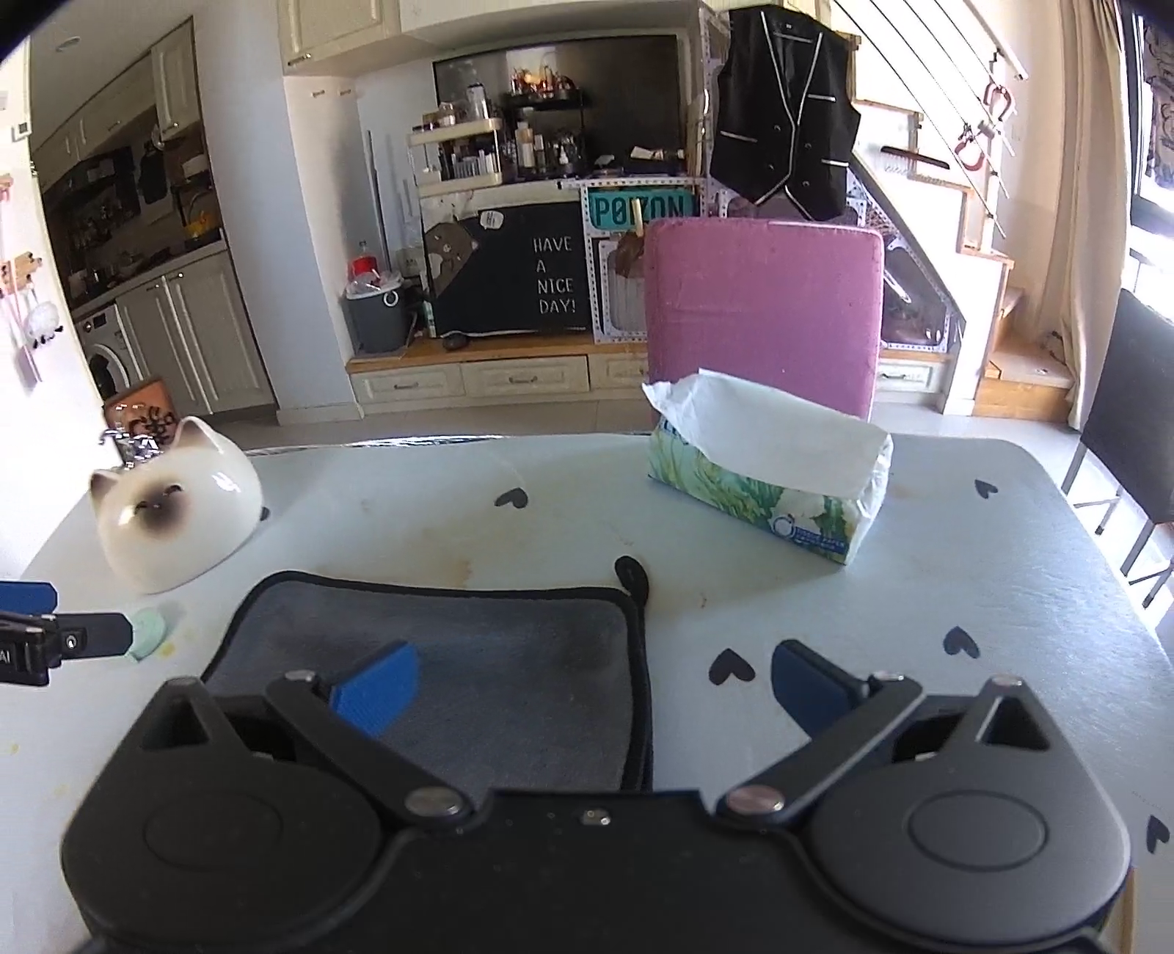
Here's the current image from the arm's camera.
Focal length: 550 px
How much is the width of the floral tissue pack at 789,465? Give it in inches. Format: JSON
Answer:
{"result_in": 3.9}
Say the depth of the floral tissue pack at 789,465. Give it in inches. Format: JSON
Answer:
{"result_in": 13.2}
